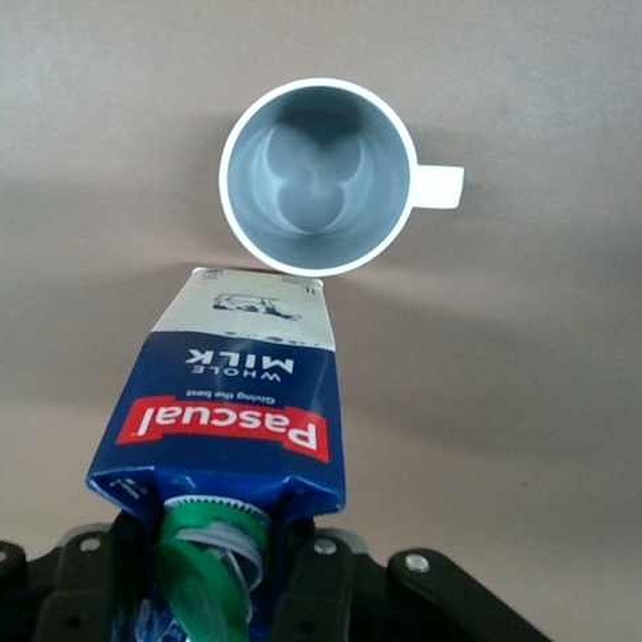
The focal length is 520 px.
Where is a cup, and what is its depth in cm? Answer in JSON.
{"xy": [317, 174], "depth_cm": 30.6}
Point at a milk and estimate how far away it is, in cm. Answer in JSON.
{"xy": [224, 401], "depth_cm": 14.2}
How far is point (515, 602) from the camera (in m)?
0.390
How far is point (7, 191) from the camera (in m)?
0.330
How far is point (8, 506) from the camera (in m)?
0.408
